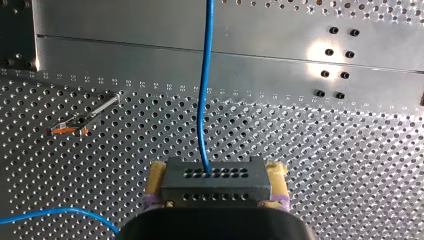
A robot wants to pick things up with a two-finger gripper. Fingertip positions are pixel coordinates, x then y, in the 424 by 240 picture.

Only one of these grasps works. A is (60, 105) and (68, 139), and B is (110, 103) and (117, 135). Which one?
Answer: A

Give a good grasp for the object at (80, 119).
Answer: [[40, 109], [115, 135]]

